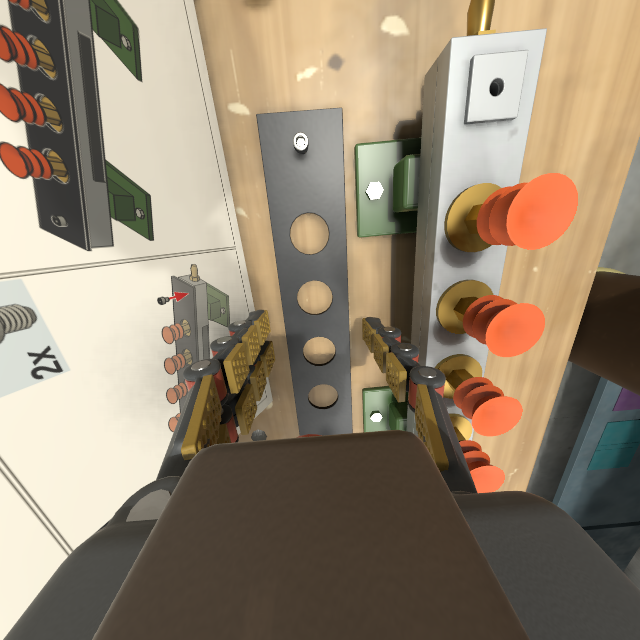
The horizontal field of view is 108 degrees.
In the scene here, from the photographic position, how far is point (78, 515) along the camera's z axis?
0.11 m

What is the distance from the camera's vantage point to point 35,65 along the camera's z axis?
84 mm

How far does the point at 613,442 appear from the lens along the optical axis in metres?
1.18

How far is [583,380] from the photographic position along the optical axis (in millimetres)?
1294

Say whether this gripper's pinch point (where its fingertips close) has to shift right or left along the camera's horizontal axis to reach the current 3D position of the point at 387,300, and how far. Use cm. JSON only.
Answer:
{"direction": "right", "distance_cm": 6.0}

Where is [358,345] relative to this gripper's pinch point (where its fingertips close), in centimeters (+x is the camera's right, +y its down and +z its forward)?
(3.7, 0.7, 4.5)

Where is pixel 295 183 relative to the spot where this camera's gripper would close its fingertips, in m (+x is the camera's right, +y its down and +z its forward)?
(-0.015, -0.112, -0.005)

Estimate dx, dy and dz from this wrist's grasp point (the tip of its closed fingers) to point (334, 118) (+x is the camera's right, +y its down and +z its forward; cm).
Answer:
(1.1, -14.7, -1.7)

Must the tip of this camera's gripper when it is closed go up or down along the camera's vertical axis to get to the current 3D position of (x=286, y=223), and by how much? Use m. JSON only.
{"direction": "up", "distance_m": 0.088}

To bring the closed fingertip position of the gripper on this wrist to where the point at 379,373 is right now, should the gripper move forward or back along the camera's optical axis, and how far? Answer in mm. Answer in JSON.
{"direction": "forward", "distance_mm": 56}

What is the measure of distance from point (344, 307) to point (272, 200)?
3.84 inches

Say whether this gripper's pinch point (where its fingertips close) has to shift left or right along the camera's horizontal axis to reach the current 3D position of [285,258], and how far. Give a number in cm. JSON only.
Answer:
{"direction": "left", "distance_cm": 2.5}

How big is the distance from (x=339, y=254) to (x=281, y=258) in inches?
1.78

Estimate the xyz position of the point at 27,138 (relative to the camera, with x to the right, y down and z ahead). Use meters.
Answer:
(-0.106, -0.066, 0.084)

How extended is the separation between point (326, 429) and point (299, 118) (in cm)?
26.2

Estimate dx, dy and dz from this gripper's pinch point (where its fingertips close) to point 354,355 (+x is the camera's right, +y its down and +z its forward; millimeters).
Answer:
(34, 17, 48)

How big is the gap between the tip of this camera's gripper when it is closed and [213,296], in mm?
78

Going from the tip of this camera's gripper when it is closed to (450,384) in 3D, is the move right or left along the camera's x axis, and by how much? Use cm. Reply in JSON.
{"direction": "right", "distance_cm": 8.8}

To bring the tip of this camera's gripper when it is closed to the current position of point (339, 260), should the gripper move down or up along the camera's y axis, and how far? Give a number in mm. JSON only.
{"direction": "up", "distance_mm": 63}

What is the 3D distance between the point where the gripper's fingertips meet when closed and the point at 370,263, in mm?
78
